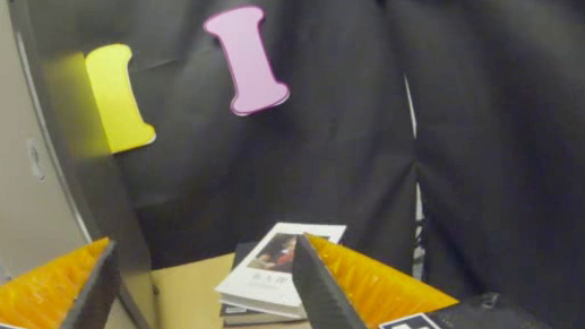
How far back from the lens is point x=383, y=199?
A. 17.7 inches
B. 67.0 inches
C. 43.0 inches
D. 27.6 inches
C.
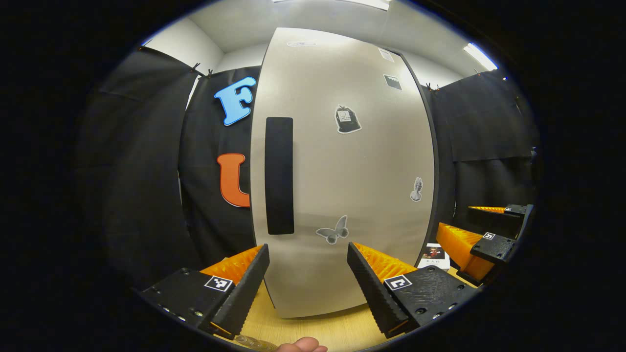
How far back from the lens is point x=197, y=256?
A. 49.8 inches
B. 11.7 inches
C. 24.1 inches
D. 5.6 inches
C.
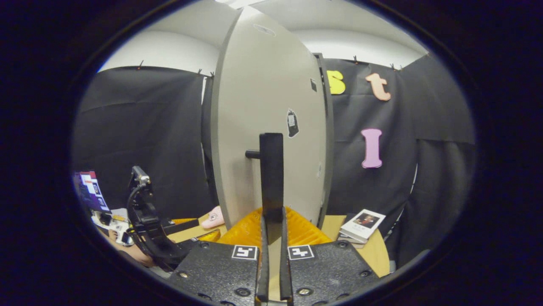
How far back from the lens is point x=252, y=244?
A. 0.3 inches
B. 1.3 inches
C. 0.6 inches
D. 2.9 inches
D.
